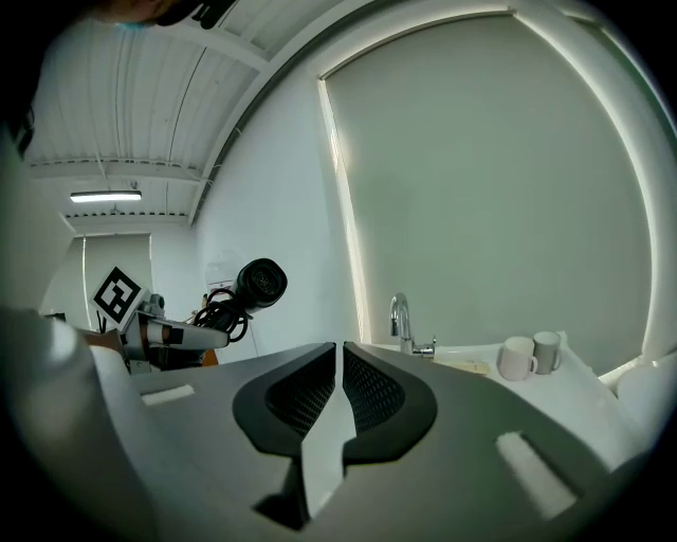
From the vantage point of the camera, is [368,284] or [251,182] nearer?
[368,284]

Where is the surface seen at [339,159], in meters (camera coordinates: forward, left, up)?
(0.730, 0.005, 0.557)

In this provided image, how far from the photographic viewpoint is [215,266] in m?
1.10

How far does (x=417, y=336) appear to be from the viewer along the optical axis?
575mm

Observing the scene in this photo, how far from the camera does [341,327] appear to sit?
61.8 centimetres

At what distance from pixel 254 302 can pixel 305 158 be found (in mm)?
786

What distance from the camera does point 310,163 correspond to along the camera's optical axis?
684mm

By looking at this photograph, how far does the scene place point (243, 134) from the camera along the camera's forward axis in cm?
120.6

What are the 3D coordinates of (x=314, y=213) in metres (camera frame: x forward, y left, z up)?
(0.675, 0.110, 0.239)

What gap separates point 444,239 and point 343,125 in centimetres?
79.3

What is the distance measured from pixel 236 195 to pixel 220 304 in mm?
1457

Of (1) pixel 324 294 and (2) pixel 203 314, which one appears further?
(1) pixel 324 294

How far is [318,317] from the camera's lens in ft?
2.25

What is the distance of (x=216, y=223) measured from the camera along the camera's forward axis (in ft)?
5.33

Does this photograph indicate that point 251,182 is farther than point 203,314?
Yes

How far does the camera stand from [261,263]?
0.21 m

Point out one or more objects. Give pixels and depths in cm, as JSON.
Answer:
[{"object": "hair dryer", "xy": [257, 284], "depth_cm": 20.0}]

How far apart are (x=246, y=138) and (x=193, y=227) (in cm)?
319.0
